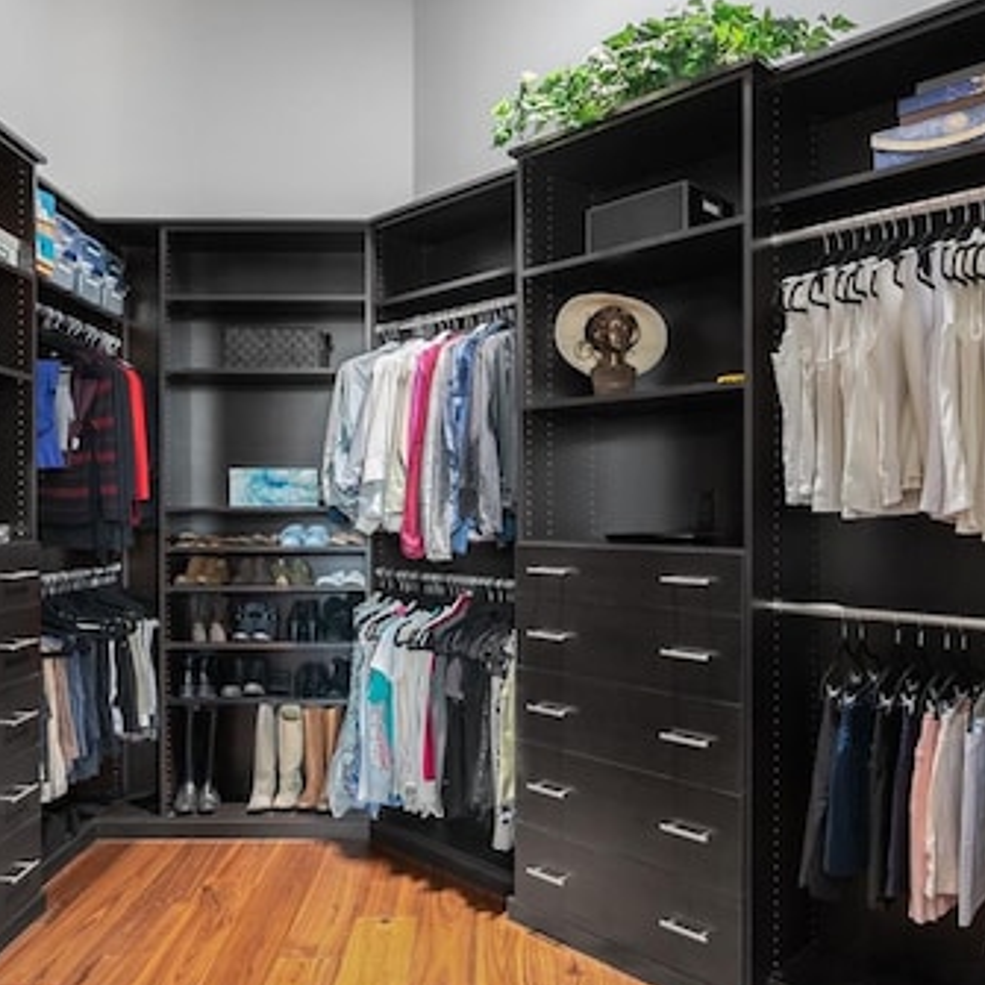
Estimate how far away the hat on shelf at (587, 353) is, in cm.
300.2
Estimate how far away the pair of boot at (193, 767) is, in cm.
396.1
